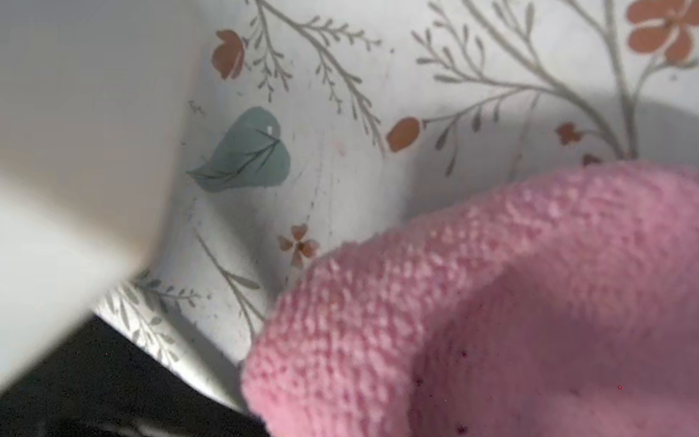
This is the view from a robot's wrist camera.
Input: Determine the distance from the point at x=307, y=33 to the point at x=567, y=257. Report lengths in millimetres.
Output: 73
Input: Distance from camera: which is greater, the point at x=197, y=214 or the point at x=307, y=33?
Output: point at x=197, y=214
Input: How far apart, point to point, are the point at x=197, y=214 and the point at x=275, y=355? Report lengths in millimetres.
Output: 69
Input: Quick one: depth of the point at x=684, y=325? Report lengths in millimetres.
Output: 77
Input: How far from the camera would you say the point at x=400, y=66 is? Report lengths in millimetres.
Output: 103
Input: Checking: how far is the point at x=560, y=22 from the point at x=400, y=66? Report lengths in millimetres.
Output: 32
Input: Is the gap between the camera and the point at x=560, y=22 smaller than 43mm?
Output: nope
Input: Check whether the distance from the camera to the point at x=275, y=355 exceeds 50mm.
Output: yep
